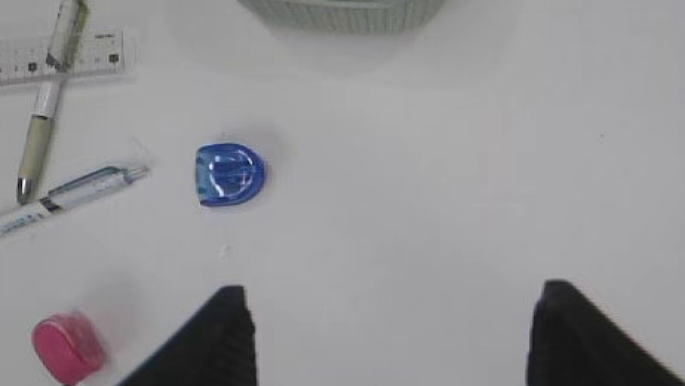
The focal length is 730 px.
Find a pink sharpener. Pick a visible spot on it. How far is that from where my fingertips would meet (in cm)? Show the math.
Where the fingertips would meet: at (388, 304), depth ≈ 12.1 cm
Pink sharpener: at (65, 346), depth ≈ 39.8 cm
Forward = object depth - fingertip depth = 39.8 - 12.1 = 27.7 cm
Right of the fingertips ≈ -17.8 cm
Down from the fingertips ≈ 8.0 cm
Straight-line distance = √(forward² + right² + down²) = √(27.7² + (-17.8)² + 8.0²) = 33.9 cm
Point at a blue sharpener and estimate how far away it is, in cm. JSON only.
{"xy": [227, 174], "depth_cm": 43.7}
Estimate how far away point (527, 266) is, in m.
0.440
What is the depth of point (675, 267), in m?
0.439
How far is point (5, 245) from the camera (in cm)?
44.7
